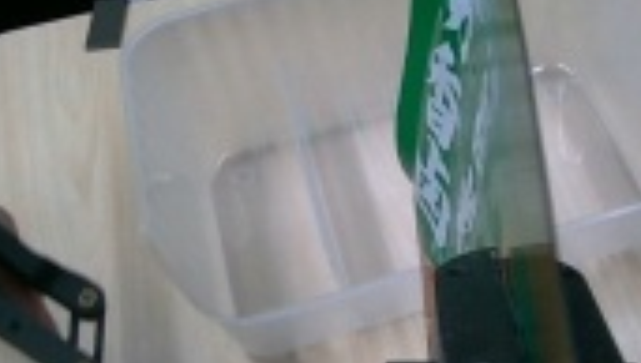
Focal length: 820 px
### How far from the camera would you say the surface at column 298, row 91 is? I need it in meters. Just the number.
0.427

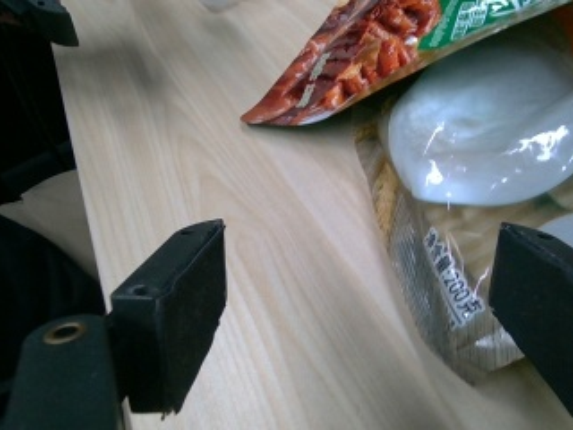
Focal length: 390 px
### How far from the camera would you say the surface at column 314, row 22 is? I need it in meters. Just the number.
0.292

